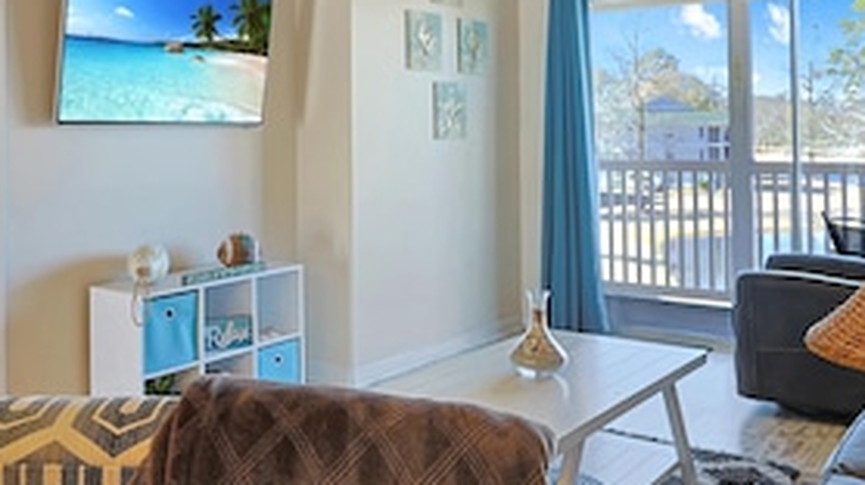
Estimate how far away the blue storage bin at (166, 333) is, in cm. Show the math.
Edges: (170, 293), (169, 371)
True size ≈ 30.5 cm
Size in pixels = sqrt((170 - 169)^2 + (371 - 293)^2) = 78 px
Focal length ≈ 880 px
Depth = focal length * true size / size in pixels = 880 * 30.5 / 78 = 344.1 cm
